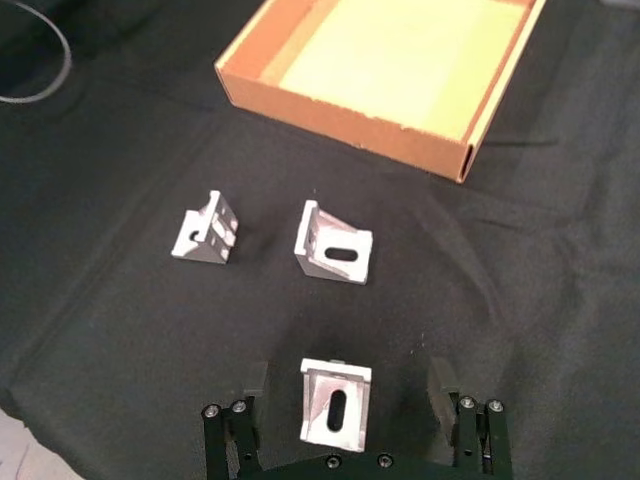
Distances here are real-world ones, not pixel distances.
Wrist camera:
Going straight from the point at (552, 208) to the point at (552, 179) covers 23 millimeters.
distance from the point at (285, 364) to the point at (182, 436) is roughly 72 millimeters
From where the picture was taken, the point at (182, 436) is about 229 millimeters away.
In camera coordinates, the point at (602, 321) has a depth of 230 millimeters.
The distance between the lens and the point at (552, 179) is 270 millimeters.
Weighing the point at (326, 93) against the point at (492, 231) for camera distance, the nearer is the point at (492, 231).
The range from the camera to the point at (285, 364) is 239 millimeters.
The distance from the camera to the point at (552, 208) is 261 millimeters.
